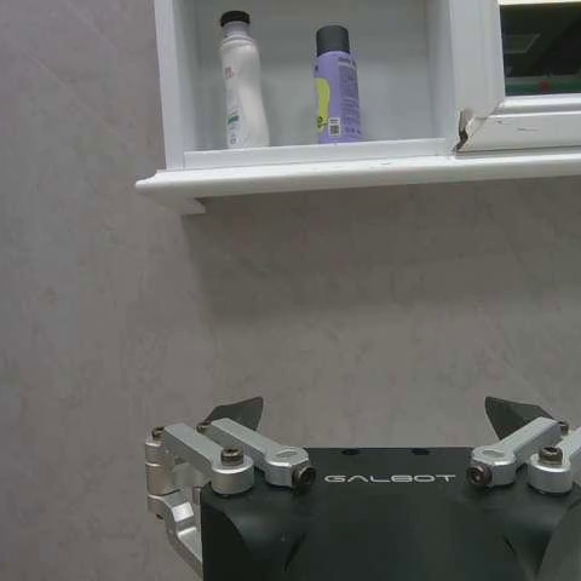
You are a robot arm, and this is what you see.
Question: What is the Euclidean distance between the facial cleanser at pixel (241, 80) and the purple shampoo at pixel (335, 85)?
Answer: about 9.7 centimeters

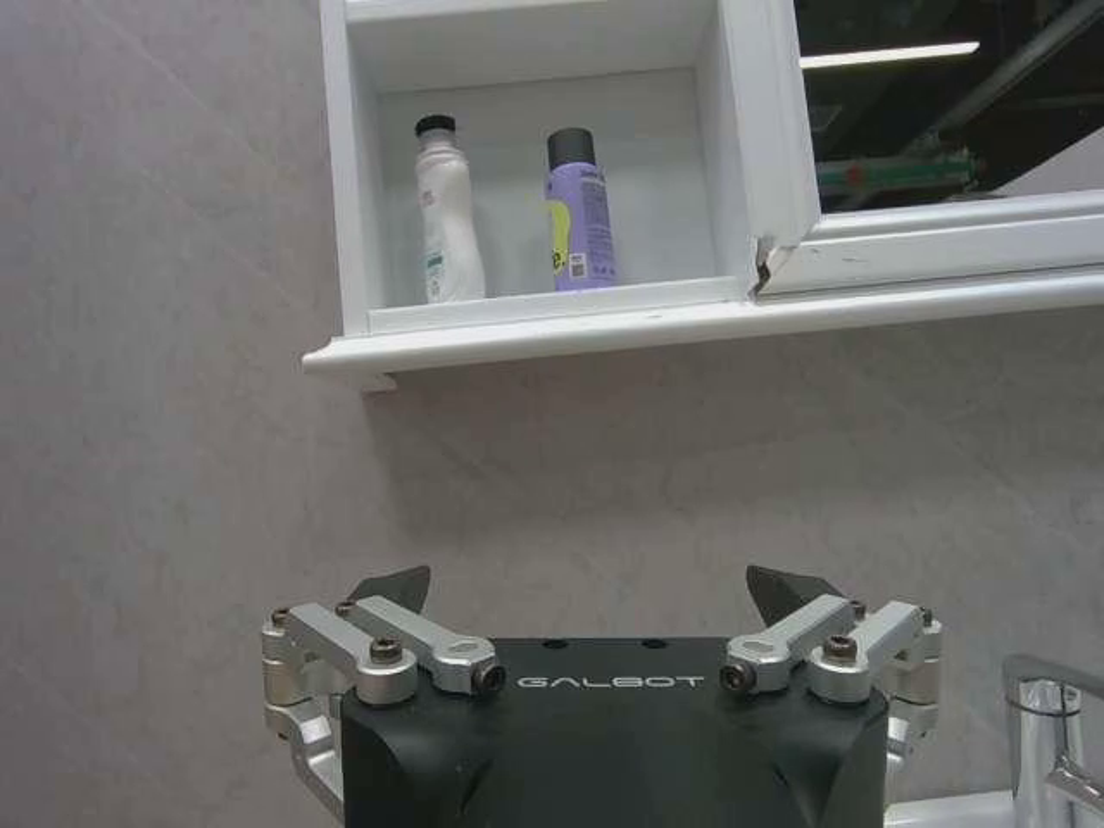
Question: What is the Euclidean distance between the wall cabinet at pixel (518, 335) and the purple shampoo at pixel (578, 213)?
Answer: about 10.6 centimeters

